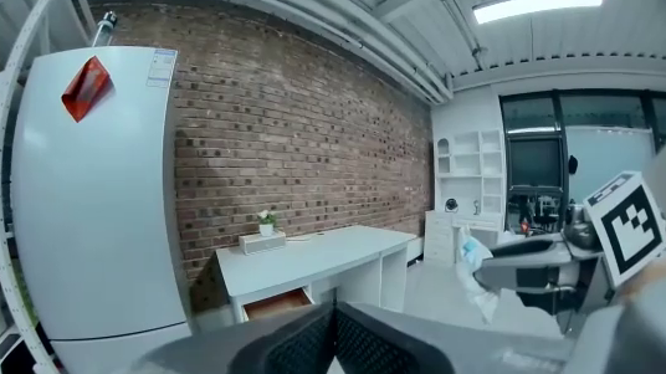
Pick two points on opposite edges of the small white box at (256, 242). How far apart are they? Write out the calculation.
Actual size ≈ 24.5 cm
Edges: (241, 245), (285, 239)
Apparent size = √((285 - 241)² + (245 - 239)²) = 44 px
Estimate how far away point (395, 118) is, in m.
2.099
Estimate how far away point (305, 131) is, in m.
1.348
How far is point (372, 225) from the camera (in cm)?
188.1
